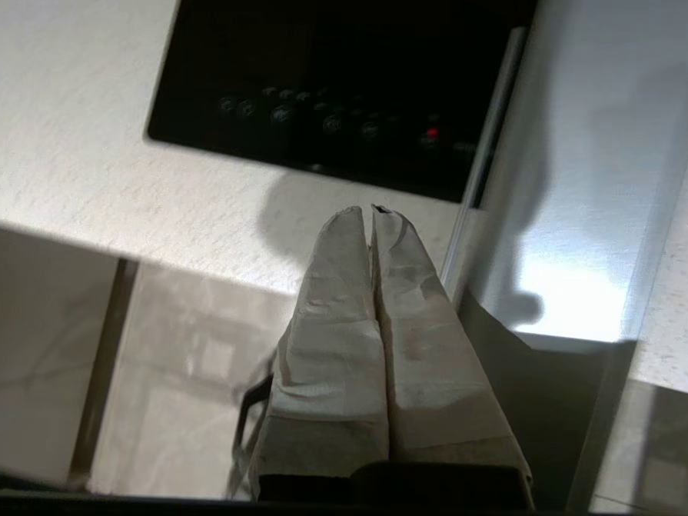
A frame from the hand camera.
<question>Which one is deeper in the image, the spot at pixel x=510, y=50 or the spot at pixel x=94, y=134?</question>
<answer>the spot at pixel x=94, y=134</answer>
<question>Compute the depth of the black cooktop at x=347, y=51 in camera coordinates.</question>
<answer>about 393mm</answer>
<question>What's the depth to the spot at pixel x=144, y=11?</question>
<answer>about 433mm</answer>
